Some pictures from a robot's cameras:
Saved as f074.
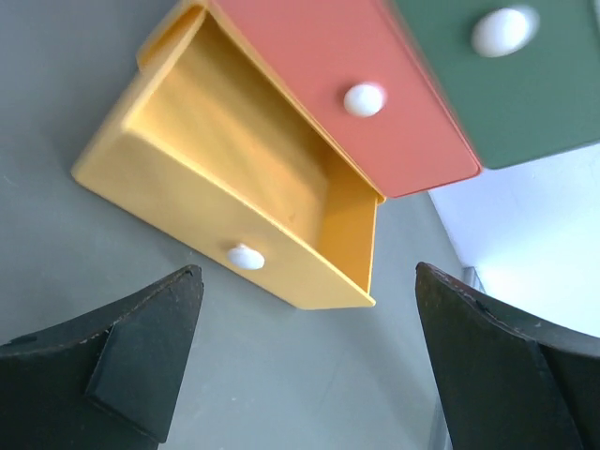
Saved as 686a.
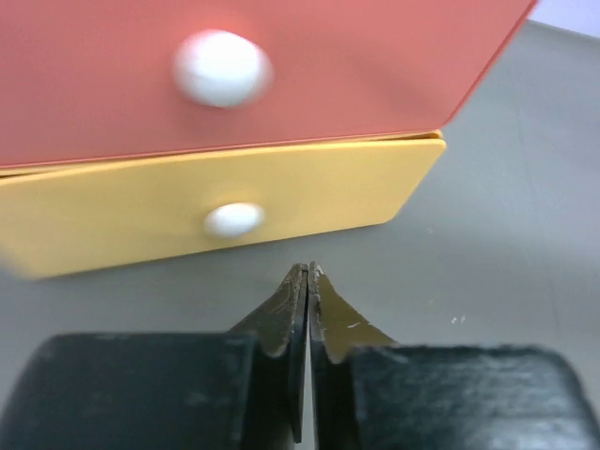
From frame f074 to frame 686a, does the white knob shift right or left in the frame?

left

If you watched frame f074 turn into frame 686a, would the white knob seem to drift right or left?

left

